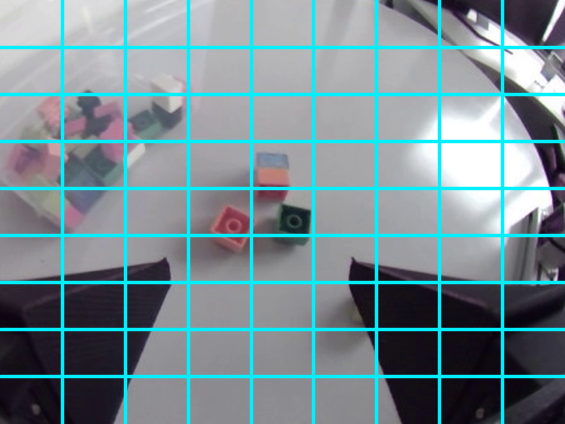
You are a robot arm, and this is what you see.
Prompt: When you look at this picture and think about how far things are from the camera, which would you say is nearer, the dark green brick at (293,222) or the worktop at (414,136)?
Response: dark green brick

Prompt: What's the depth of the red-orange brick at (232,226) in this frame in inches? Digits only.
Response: 10.7

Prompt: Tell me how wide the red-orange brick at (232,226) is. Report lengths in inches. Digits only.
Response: 1.4

